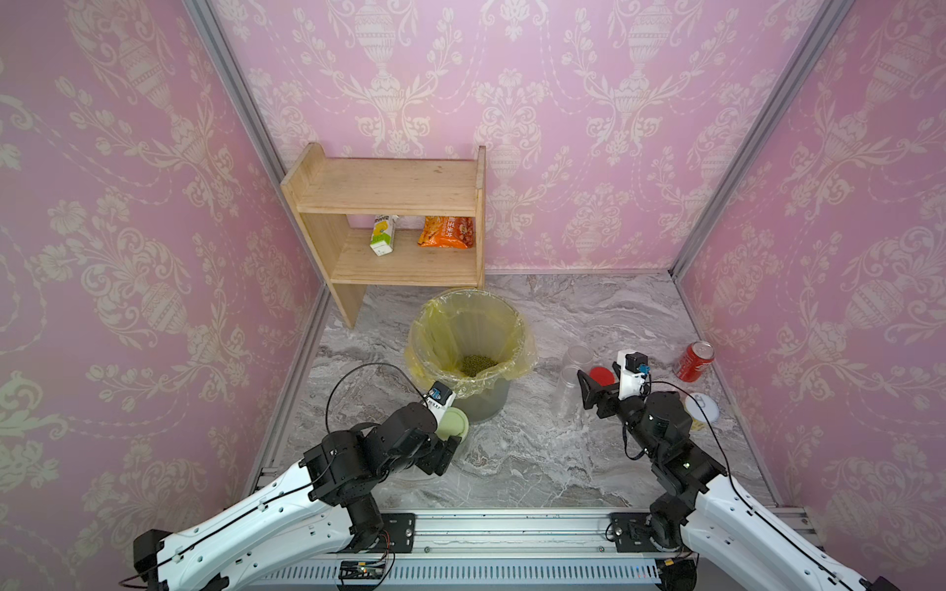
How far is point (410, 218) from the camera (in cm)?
109.3
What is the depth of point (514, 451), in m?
0.86
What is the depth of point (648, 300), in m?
1.15
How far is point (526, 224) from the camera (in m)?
1.11
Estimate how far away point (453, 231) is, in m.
0.97
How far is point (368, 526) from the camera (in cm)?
65.3
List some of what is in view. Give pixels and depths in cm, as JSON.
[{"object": "pile of green mung beans", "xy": [469, 363], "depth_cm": 98.5}, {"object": "green white carton box", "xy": [382, 242], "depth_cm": 94.3}, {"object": "orange snack bag", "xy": [438, 232], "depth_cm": 96.6}, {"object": "wooden two-tier shelf", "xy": [369, 222], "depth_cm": 99.0}, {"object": "red soda can", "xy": [697, 356], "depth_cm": 90.0}]
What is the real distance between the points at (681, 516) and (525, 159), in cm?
84.9
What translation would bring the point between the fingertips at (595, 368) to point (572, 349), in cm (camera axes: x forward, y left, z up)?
10.8, 2.5, 2.8
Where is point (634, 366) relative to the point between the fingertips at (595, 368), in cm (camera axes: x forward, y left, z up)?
-14.1, -2.6, 2.6
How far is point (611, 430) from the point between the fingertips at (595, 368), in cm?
20.6
